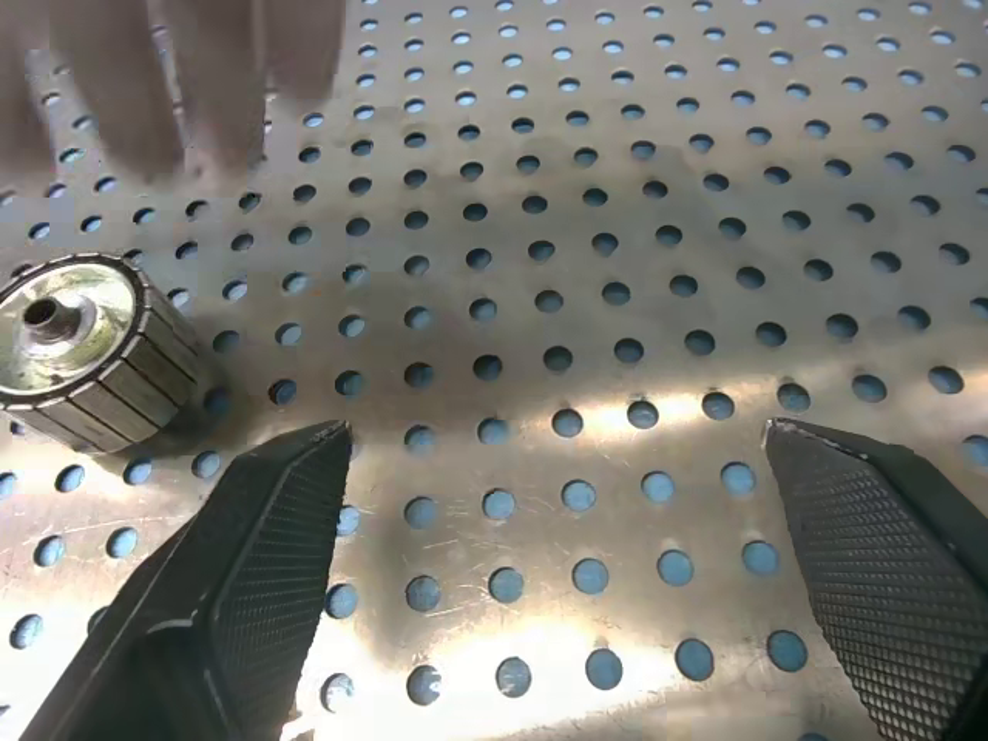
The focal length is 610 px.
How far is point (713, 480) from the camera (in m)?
0.13
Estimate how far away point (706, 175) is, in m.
0.17
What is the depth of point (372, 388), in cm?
14.3
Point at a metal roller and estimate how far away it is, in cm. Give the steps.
Pixel: (98, 351)
Edge pixels: (100, 255), (100, 451)
Span in pixels = 451 − 255 = 196 px
Actual span ≈ 4.2 cm
Depth = focal length × actual span / span in pixels = 610 × 4.2 / 196 = 13.1 cm
